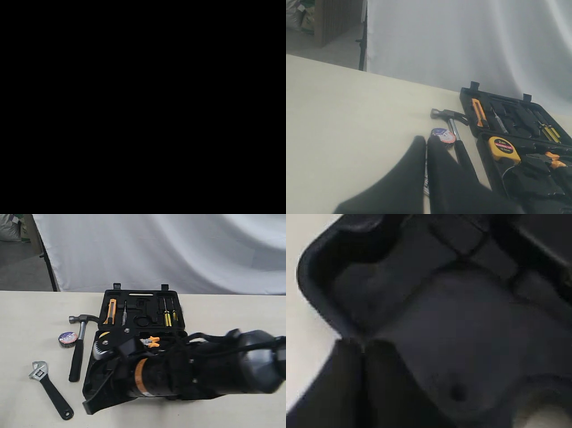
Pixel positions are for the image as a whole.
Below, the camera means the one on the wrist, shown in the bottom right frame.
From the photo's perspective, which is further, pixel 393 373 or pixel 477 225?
pixel 477 225

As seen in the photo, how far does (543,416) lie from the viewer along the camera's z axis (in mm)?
199

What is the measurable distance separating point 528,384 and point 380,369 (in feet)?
0.315

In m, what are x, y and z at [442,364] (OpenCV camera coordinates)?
(0.004, 0.014, 0.187)

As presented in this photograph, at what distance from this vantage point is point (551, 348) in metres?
0.186

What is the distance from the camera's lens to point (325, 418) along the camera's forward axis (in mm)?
84

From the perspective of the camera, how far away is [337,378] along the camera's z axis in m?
0.097

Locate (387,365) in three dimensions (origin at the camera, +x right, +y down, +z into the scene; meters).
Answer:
(-0.008, 0.008, 0.104)

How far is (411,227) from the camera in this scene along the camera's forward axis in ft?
0.716

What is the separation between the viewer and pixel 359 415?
0.098 meters

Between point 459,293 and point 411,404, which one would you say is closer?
point 411,404

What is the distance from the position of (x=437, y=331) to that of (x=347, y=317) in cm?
3.5

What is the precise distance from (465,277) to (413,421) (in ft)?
0.378

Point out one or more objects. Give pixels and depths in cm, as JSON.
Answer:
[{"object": "black toolbox", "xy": [319, 266], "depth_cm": 20.4}]

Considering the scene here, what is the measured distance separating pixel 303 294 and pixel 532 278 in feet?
0.285

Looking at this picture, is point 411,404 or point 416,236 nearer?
point 411,404

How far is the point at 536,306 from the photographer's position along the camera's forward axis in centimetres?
19.2

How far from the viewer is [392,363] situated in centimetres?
10.6
